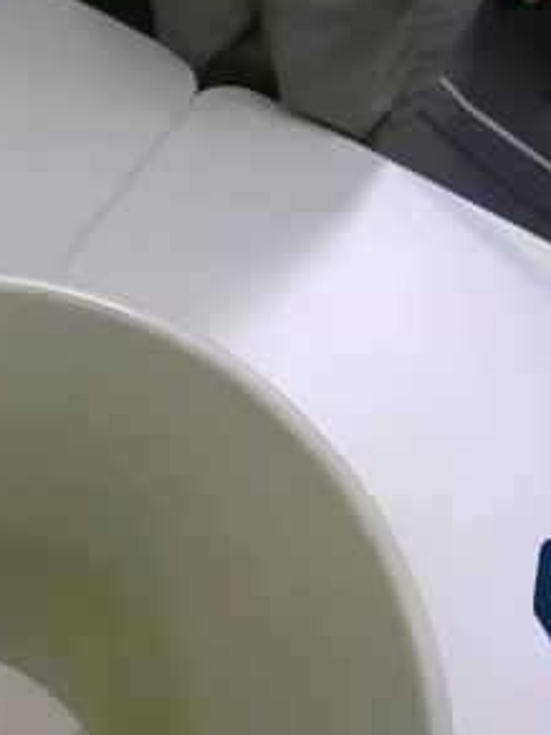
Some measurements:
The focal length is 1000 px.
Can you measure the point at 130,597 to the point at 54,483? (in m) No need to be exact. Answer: Approximately 0.05 m
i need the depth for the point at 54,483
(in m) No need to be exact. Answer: Approximately 0.31 m
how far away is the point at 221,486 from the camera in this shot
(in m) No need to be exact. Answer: Approximately 0.28 m
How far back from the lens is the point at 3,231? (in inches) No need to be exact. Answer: Approximately 22 in
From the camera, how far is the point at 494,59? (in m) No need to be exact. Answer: Approximately 2.32 m
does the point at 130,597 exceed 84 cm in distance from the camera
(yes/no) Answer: No
